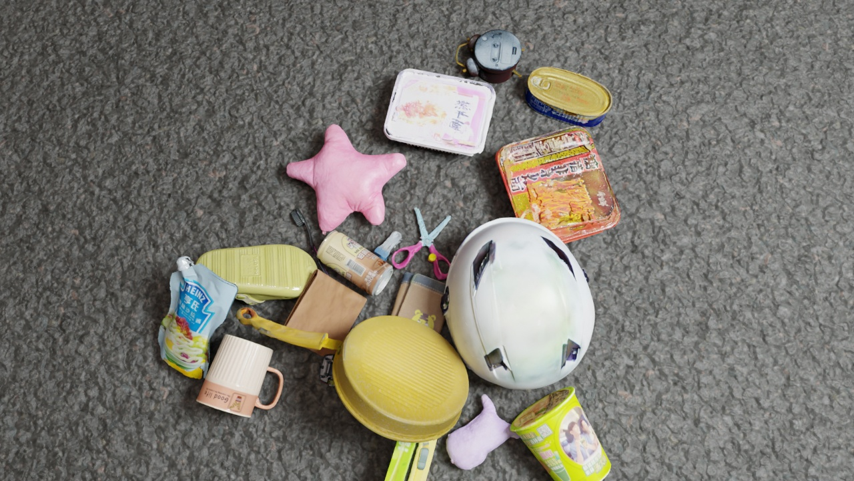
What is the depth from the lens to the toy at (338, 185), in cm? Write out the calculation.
Opposite edges: (286, 167), (385, 211)
Actual size across the line of sight ≈ 18.1 cm
Size in pixels = √((385 - 286)² + (211 - 167)²) = 108 px
Focal length ≈ 610 px
Depth = focal length · actual size / size in pixels = 610 · 18.1 / 108 = 102.2 cm
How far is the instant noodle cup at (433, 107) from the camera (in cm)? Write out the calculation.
Opposite edges: (389, 102), (490, 122)
Actual size across the line of sight ≈ 17.7 cm
Size in pixels = √((490 - 389)² + (122 - 102)²) = 103 px
Depth = focal length · actual size / size in pixels = 610 · 17.7 / 103 = 104.8 cm
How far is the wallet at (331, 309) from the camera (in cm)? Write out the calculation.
Opposite edges: (320, 270), (287, 326)
Actual size across the line of sight ≈ 10.2 cm
Size in pixels = √((320 - 287)² + (326 - 270)²) = 65 px
Depth = focal length · actual size / size in pixels = 610 · 10.2 / 65 = 95.7 cm
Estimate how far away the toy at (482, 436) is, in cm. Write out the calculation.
Opposite edges: (451, 463), (509, 423)
Actual size across the line of sight ≈ 10.5 cm
Size in pixels = √((509 - 451)² + (463 - 423)²) = 70 px
Depth = focal length · actual size / size in pixels = 610 · 10.5 / 70 = 91.5 cm
